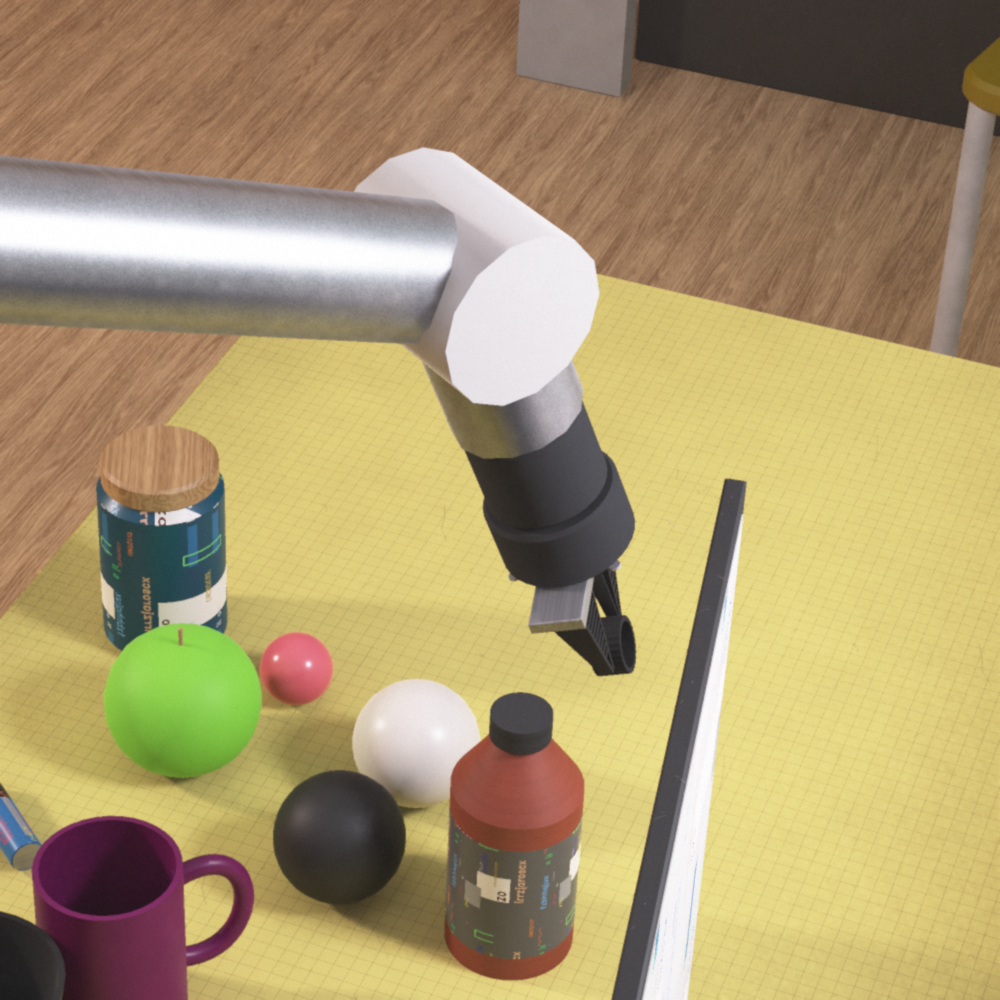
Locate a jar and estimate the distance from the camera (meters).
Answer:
(161, 533), 1.500 meters

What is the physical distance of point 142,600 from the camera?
5.012 feet

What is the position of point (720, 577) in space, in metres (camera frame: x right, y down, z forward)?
(0.075, 0.026, 0.952)

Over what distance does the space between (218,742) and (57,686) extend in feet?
0.446

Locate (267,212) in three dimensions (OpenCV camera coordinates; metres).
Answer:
(-0.079, -0.097, 0.952)

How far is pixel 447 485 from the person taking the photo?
170.5 cm

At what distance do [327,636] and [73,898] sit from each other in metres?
0.291

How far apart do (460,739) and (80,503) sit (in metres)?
1.509

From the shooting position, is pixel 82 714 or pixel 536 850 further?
pixel 82 714

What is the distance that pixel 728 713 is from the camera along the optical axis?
1545 millimetres

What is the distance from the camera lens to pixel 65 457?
2951mm

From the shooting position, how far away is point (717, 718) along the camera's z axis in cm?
103.3

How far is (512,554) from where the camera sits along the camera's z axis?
3.679 ft

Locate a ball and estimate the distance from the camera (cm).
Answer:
[339,837], 137.2 cm

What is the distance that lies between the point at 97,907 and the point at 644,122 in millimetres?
2370

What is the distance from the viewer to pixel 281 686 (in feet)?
4.965

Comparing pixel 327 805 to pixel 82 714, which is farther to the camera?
pixel 82 714

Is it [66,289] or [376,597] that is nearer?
[66,289]

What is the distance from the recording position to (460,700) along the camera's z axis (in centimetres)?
145.7
